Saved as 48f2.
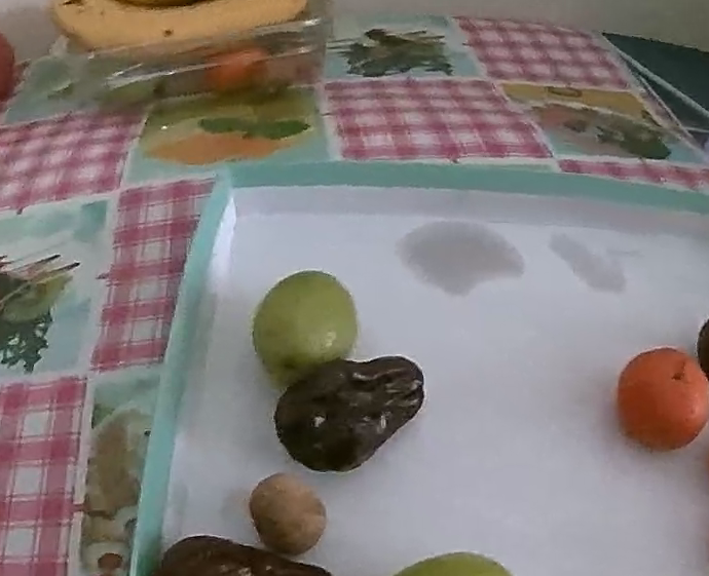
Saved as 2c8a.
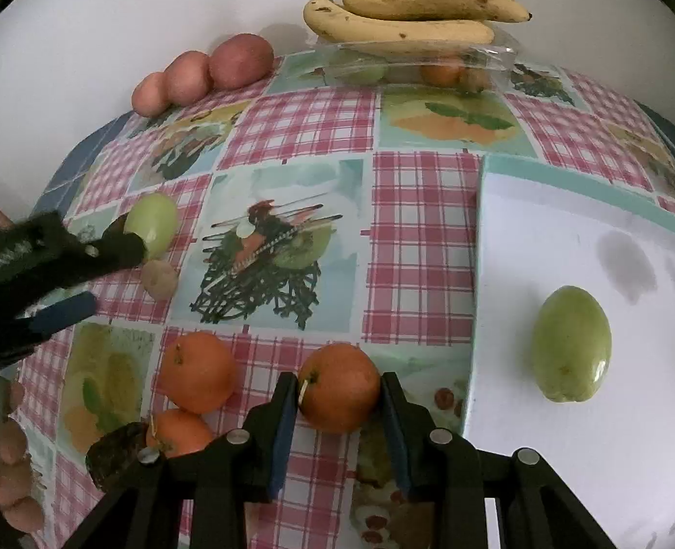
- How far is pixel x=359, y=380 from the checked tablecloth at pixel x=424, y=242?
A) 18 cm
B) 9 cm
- B
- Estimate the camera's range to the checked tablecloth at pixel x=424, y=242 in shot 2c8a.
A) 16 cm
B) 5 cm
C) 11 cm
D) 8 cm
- A
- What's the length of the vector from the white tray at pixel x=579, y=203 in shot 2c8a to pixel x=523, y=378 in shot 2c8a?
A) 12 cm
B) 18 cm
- A
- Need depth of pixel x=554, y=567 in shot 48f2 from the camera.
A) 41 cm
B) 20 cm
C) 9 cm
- B
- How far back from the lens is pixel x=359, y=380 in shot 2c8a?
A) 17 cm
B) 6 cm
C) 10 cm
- C
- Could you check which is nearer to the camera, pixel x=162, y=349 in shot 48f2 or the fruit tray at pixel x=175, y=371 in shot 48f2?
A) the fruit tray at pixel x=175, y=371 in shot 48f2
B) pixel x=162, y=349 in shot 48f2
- A
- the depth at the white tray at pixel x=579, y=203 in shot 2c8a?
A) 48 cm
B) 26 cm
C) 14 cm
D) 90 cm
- C
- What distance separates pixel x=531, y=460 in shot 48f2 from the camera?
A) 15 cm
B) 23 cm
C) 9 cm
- B
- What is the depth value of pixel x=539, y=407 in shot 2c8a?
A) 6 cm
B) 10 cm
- B
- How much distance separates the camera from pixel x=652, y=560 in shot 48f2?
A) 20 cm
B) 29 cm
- A
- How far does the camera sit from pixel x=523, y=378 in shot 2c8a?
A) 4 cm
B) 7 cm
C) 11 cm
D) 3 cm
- C
